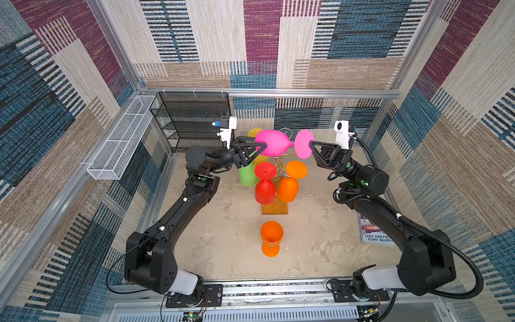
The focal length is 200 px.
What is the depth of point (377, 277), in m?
0.594
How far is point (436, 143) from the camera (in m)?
0.761
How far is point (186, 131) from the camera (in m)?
1.166
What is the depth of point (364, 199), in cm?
56.9
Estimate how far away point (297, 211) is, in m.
0.972
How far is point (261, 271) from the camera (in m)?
0.805
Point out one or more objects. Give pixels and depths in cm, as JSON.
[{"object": "dark orange plastic wine glass", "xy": [272, 233], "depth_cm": 79.6}]
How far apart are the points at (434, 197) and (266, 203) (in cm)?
64.4
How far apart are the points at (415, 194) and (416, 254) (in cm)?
58.2
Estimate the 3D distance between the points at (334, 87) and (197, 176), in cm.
77.7
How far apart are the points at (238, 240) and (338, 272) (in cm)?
42.1
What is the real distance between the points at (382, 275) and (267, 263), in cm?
41.6
